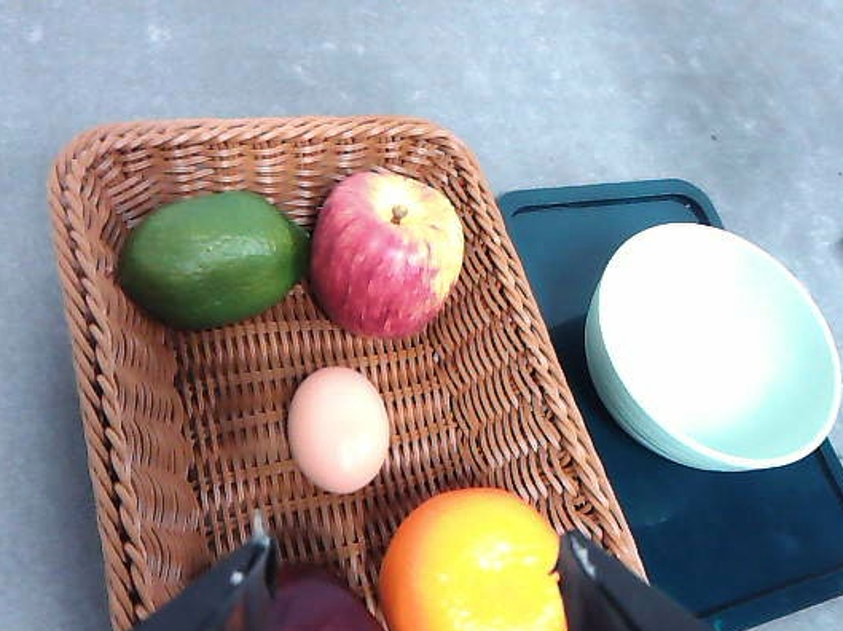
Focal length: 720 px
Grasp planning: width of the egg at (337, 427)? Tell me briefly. Maybe 4.3 centimeters.
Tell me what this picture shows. A brown woven basket holds a green fruit, a red and yellow apple, an egg, an orange fruit and a dark red item, next to a pale bowl on a dark teal tray, with dark gripper fingers at the bottom edge.
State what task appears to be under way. The gripper seems to be picking up or placing the orange fruit in the basket.
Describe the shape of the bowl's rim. The bowl's rim is round.
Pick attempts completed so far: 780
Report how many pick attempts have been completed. So far, 780 pick attempts have been completed.
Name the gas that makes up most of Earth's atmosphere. Nitrogen makes up most of Earth's atmosphere.
